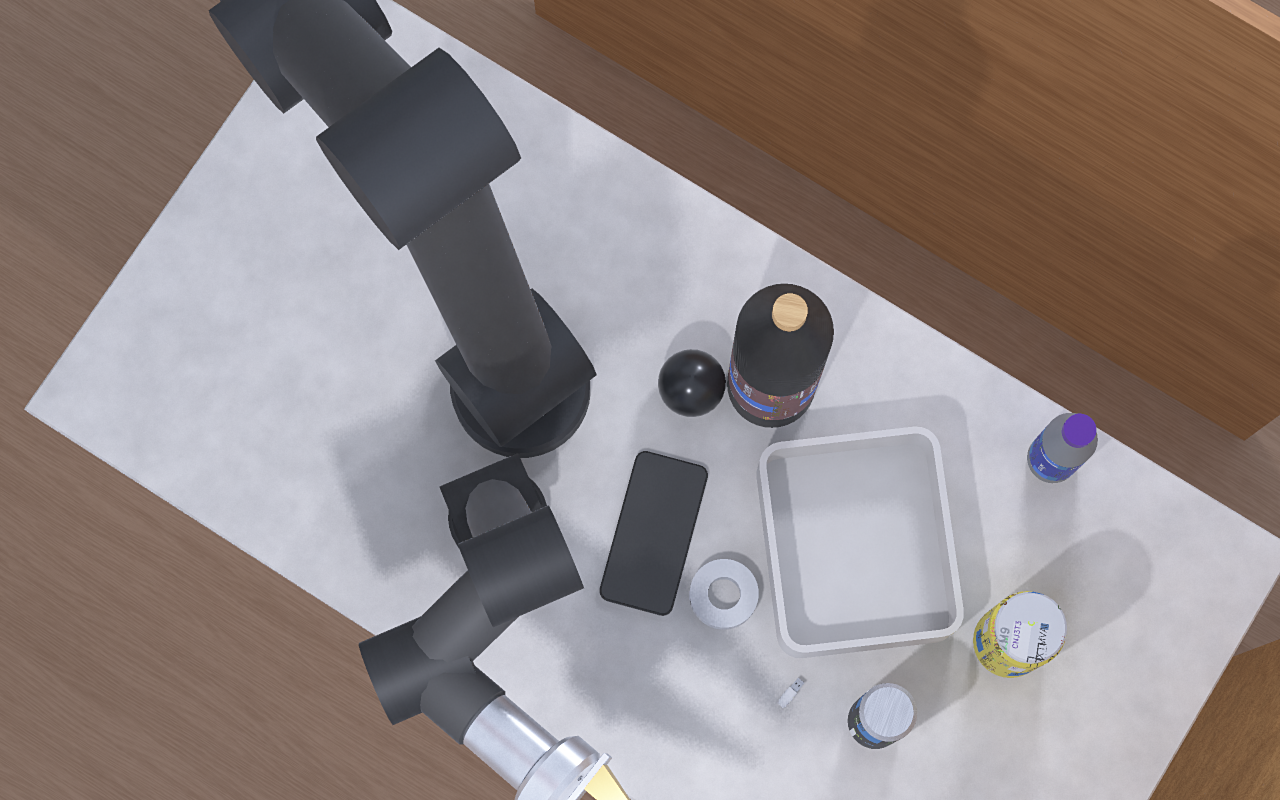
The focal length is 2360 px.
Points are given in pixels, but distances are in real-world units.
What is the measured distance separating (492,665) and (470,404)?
0.266 metres

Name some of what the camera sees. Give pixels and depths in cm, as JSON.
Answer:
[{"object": "phone", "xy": [653, 533], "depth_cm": 230.4}, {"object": "ball", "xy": [691, 383], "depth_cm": 227.5}]

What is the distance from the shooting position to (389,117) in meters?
1.722

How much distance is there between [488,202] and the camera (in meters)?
1.846

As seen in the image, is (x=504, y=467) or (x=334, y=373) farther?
(x=334, y=373)

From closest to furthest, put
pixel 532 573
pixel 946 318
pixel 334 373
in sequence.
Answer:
pixel 532 573 → pixel 334 373 → pixel 946 318

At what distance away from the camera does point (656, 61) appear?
10.590 feet

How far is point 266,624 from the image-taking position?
3.179 meters

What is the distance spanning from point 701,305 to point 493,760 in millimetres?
623

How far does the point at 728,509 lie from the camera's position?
231.7cm

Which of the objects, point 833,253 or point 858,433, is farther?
point 833,253

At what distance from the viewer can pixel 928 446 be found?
2.292 meters

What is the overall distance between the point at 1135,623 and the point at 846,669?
11.24 inches

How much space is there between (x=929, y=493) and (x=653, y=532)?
0.900ft

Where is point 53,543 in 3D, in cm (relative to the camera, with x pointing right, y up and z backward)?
(-79.7, -19.5, -320.1)

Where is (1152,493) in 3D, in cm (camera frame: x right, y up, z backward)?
(50.4, -9.2, -232.0)

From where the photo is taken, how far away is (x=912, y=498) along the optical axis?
7.598 ft

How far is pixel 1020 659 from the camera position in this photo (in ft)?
7.046
